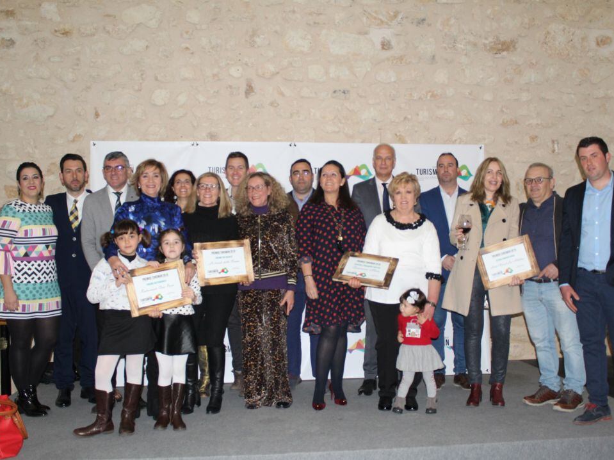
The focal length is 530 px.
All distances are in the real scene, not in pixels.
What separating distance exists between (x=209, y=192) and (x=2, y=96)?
8.10ft

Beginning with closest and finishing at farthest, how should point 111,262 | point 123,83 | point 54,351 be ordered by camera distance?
1. point 111,262
2. point 54,351
3. point 123,83

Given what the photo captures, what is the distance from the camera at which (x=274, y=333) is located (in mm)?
3569

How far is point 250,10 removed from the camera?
15.9ft

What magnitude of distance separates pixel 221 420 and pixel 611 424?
2414mm

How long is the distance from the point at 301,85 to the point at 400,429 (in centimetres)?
315

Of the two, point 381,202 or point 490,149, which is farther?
point 490,149

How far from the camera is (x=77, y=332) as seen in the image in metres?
4.29

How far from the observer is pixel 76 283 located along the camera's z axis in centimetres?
383

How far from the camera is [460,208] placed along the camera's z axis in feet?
12.1

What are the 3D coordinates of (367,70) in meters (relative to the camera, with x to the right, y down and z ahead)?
(0.57, -1.51, 4.96)

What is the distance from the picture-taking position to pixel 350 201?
369cm

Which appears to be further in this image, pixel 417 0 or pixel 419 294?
pixel 417 0

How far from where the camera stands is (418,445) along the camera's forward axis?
2907 millimetres

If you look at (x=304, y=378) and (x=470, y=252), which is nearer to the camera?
(x=470, y=252)

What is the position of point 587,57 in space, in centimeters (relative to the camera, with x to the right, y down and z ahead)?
(277, -171, 514)

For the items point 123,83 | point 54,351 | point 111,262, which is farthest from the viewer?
point 123,83

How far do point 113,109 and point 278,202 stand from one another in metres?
2.10

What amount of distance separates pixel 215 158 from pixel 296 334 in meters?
1.76

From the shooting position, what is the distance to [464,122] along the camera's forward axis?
5046 mm

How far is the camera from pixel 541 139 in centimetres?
510

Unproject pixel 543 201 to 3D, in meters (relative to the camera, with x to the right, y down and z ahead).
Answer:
(1.64, -0.20, 3.61)

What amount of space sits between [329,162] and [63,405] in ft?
8.31
